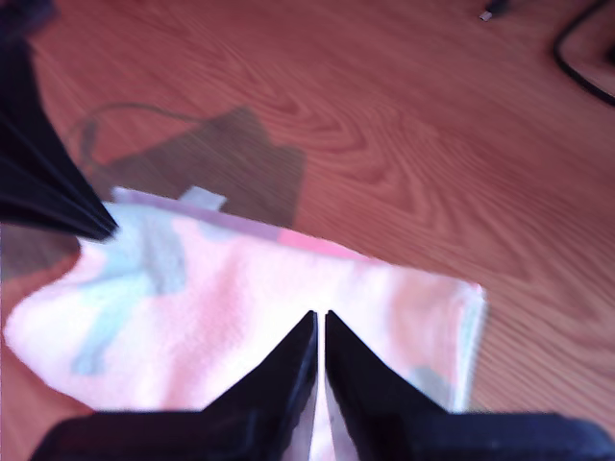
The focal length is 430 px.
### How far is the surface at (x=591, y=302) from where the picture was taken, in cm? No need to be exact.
Its depth is about 22 cm.

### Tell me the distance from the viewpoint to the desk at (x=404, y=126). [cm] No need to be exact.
30 cm or so.

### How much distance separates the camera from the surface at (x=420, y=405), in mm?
Approximately 79 mm.

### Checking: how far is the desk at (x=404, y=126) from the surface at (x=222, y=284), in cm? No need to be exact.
I'd say 16 cm.

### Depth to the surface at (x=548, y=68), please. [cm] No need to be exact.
That's 30 cm.

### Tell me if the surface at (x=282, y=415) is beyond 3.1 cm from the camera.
Yep

